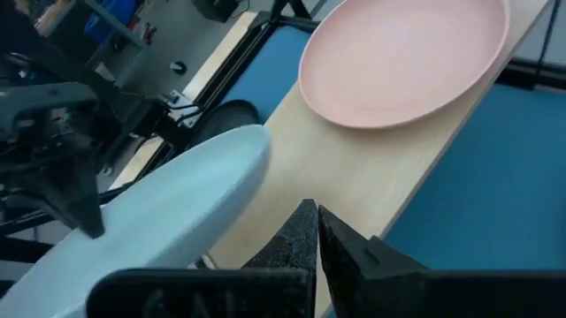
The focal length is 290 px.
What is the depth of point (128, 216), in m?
0.265
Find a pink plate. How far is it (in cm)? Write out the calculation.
Pixel: (400, 53)
Edges: (301, 64), (491, 64)
Size in the image = 491 - 301 = 190 px
Real size ≈ 18.6 cm
Distance = focal length × real size / size in the image = 290 × 18.6 / 190 = 28.4 cm
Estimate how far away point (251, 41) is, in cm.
71.7
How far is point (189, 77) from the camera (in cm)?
253.8
